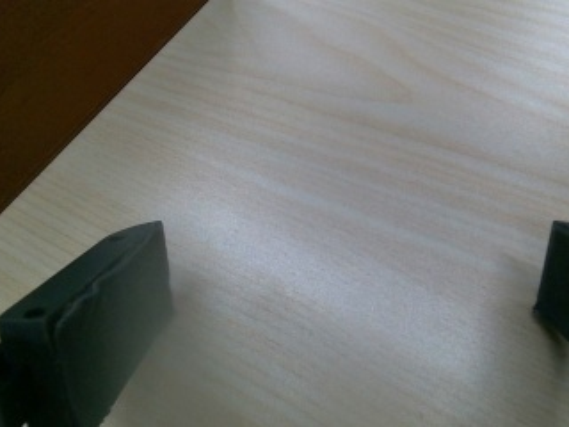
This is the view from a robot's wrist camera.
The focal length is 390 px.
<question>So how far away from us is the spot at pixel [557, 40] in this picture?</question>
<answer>13.0 centimeters</answer>
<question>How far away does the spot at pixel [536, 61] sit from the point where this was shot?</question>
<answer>12.6 centimeters</answer>
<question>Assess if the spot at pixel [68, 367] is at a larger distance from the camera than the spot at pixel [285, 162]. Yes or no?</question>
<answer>No</answer>
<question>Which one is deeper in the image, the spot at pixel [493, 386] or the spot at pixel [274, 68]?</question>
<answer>The spot at pixel [274, 68]</answer>
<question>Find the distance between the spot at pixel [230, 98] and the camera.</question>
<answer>12.9 centimeters</answer>
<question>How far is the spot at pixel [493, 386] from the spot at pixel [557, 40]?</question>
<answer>12.3 centimeters</answer>
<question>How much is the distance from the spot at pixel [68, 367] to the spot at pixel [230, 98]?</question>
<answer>9.5 centimeters</answer>
